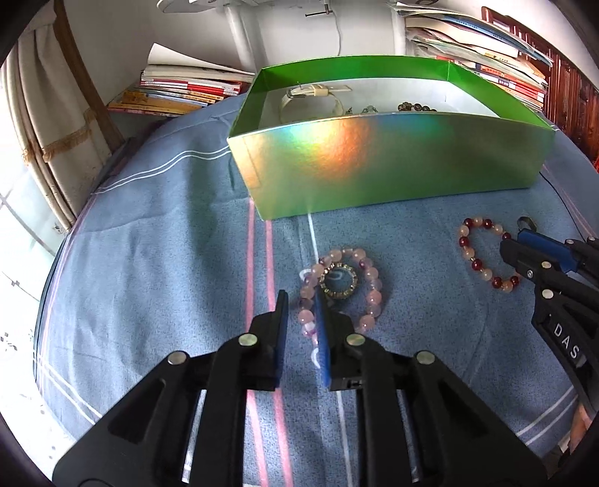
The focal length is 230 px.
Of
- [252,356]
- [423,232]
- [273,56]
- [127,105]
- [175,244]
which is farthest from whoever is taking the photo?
[273,56]

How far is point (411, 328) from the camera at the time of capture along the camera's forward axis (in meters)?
0.108

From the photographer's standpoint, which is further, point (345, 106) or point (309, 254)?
point (345, 106)

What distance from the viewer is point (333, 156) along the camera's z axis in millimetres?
125

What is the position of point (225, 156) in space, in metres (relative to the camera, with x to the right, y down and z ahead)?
(-0.083, -0.094, 0.242)

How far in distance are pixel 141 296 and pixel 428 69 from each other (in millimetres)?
420

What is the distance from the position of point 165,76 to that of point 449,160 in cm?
42.8

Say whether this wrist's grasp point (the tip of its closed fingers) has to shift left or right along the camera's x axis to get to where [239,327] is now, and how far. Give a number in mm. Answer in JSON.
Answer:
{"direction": "left", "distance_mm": 35}

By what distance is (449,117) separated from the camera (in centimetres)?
9.9

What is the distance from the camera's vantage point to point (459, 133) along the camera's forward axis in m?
0.107

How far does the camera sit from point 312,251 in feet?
0.488

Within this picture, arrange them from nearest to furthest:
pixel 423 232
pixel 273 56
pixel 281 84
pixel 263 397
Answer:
pixel 263 397, pixel 423 232, pixel 281 84, pixel 273 56

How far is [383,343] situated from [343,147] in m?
0.109

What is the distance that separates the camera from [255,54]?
404 mm

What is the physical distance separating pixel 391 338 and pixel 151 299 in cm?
16.9

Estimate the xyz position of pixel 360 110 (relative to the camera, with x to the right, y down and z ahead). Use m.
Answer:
(0.081, -0.169, 0.265)

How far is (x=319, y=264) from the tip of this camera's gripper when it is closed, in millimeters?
24

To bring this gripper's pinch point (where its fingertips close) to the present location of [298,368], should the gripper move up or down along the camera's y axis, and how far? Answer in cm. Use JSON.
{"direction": "down", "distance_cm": 3.4}

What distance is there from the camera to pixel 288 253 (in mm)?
151

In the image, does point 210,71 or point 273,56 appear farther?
point 273,56

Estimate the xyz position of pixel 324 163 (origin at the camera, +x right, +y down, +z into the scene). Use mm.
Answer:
(14, -44, 129)

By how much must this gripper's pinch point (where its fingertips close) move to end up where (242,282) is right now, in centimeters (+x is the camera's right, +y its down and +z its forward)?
(-3.7, -0.6, 1.4)

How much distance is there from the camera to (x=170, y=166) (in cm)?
25.8

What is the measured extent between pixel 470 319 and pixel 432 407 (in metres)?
0.086

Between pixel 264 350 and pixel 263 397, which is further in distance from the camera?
pixel 263 397

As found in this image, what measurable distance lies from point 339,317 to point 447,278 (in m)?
0.078

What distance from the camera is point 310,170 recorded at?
0.436 feet
